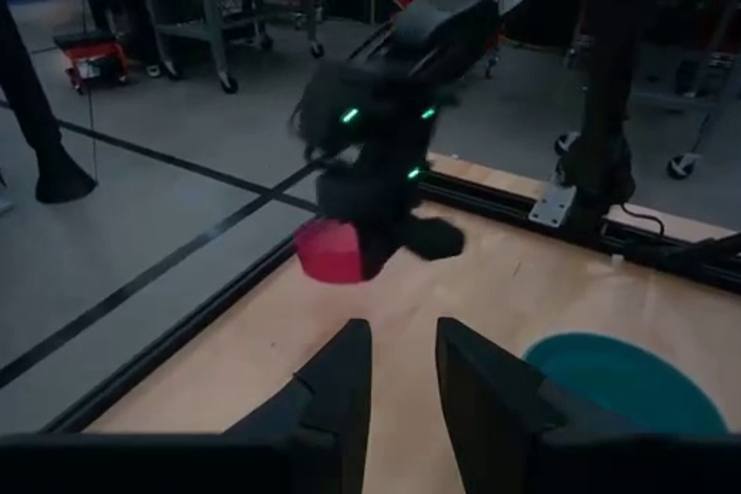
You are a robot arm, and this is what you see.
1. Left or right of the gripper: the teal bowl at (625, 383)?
From what I can see, right.
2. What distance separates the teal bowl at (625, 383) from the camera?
The camera is 39.0 centimetres from the teal bowl at (625, 383).
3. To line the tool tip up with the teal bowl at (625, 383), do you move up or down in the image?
I'd say down.
